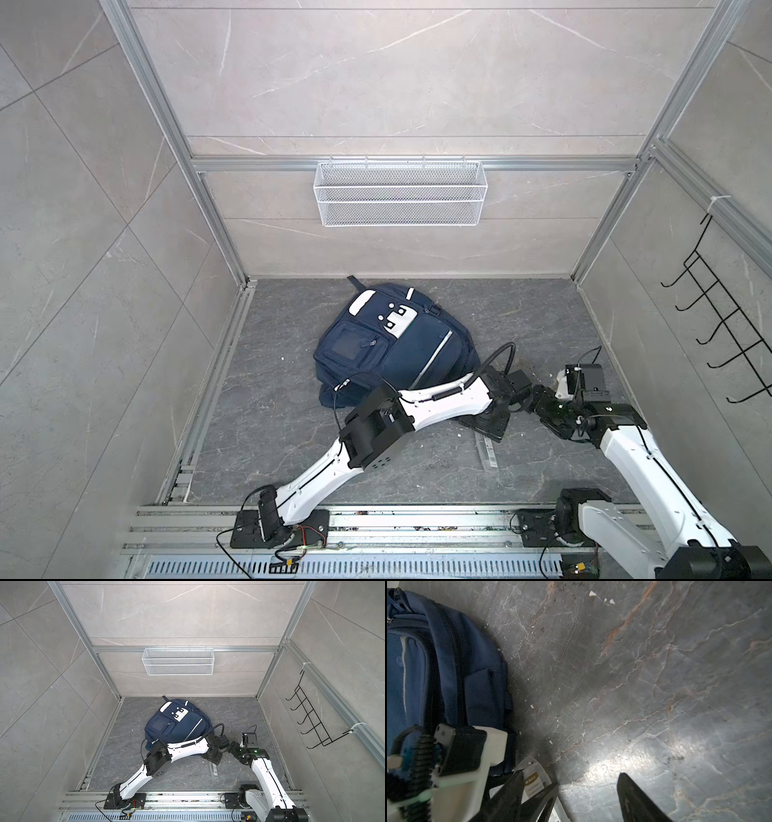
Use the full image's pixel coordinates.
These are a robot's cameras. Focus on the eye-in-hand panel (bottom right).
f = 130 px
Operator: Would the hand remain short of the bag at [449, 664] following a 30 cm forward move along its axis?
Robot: no
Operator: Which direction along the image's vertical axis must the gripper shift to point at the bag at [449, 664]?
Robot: up
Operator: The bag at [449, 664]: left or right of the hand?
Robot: left
